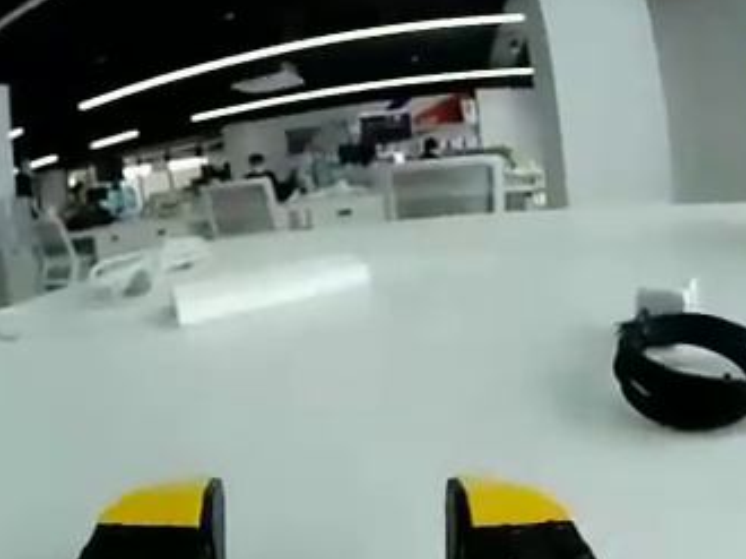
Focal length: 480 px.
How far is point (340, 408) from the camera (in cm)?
25.3
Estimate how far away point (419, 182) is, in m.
1.67
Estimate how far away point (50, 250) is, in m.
3.01
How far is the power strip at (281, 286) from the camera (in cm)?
50.4
